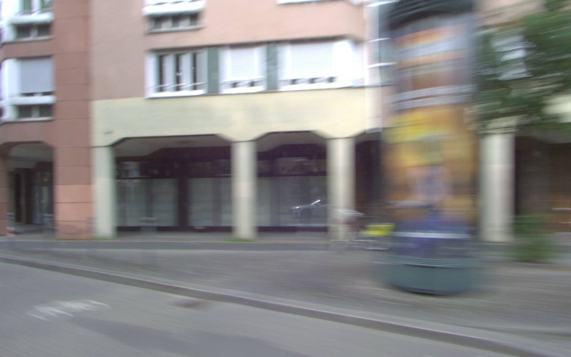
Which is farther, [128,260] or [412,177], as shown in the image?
[128,260]

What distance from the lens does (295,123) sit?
1159 cm

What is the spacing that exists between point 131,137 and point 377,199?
9.15 meters

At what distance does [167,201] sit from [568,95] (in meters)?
13.3

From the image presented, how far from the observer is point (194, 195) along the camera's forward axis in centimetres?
1492

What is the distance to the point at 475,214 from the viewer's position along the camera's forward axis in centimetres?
534

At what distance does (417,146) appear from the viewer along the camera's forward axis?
5.46m

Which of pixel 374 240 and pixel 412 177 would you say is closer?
pixel 412 177

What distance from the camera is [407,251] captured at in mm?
5460

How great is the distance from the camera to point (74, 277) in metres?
7.42

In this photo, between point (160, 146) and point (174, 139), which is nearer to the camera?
point (174, 139)

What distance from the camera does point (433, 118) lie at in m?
5.38

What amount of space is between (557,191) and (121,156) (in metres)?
16.9

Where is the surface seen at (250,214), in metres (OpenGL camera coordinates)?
(-1.13, -1.13, -11.71)

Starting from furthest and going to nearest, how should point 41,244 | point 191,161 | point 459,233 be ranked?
point 191,161
point 41,244
point 459,233

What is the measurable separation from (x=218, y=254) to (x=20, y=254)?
5315 millimetres

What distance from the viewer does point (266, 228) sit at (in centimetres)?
1432

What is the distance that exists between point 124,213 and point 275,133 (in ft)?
26.0

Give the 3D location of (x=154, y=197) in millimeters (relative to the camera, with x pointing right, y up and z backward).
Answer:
(-5501, -764, -15129)

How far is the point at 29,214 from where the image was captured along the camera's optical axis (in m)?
20.9

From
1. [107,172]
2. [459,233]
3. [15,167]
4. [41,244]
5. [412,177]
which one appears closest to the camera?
[459,233]

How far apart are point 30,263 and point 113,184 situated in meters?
4.30

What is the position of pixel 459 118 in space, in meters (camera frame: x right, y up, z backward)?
(2.56, 0.84, -5.34)
